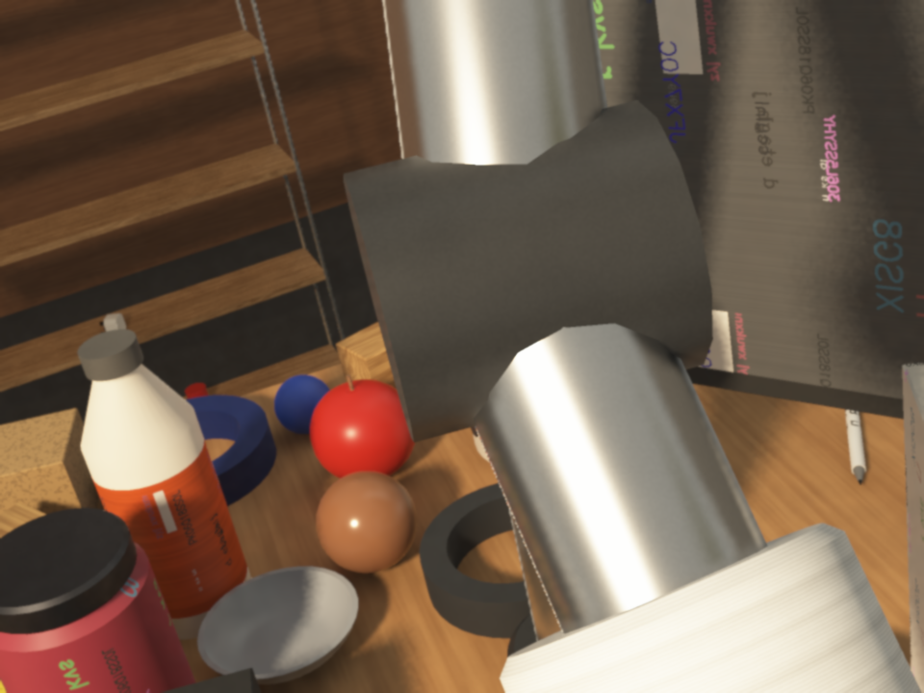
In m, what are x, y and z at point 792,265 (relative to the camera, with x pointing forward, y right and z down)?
(0.583, 0.147, -0.036)

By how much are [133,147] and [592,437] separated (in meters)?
3.358

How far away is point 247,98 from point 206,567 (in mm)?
2935

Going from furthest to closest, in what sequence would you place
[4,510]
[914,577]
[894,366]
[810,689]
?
[4,510] → [894,366] → [914,577] → [810,689]

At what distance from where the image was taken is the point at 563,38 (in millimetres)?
255

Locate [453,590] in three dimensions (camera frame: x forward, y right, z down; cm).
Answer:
(67.4, -0.4, 12.6)

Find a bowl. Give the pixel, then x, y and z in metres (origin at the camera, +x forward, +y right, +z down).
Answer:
(279,624), at (0.709, -0.099, 0.150)

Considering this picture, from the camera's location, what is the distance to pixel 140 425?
0.662m

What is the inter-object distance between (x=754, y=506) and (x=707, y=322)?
0.496 meters

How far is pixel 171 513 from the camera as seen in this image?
680mm

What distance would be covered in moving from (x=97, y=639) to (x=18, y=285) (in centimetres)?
309.4

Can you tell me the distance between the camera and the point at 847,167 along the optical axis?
0.544 m

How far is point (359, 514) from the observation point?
2.316ft

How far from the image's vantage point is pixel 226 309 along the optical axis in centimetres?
265.8

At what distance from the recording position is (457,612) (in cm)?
67.7

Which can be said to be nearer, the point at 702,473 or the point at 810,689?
the point at 810,689

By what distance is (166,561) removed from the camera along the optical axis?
692 millimetres

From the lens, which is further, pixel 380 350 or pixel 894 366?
pixel 380 350
